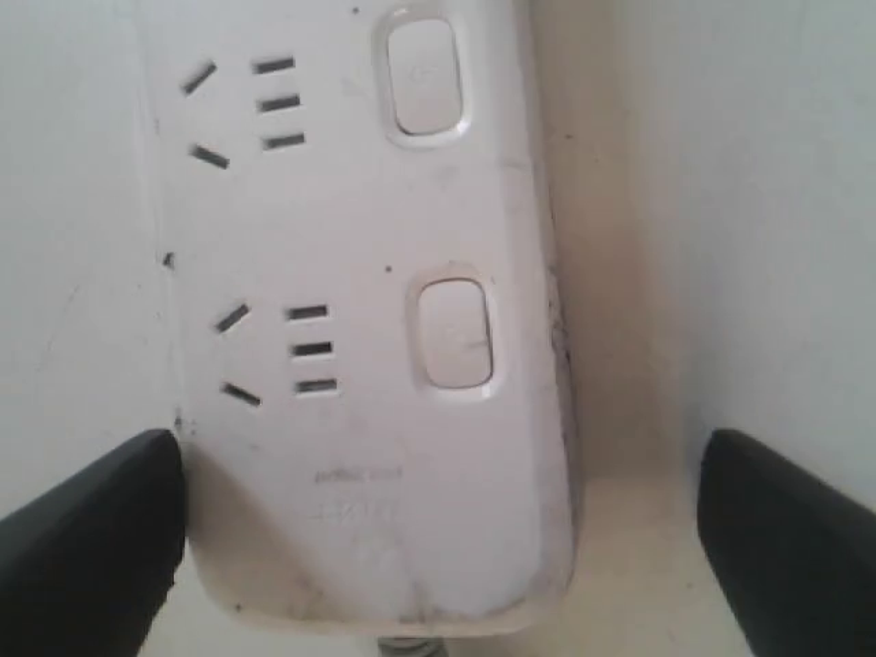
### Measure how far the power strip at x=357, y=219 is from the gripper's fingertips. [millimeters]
Looks like 48 mm.

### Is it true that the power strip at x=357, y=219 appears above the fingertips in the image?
Yes.

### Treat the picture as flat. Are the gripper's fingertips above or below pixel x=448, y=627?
In the picture, the gripper's fingertips are above pixel x=448, y=627.

